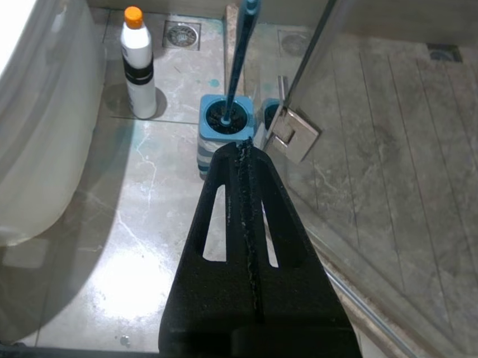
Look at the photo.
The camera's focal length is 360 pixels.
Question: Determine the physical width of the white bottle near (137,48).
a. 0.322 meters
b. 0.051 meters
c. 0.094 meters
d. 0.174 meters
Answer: b

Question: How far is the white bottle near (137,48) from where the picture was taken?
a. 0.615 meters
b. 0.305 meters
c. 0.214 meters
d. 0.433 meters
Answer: a

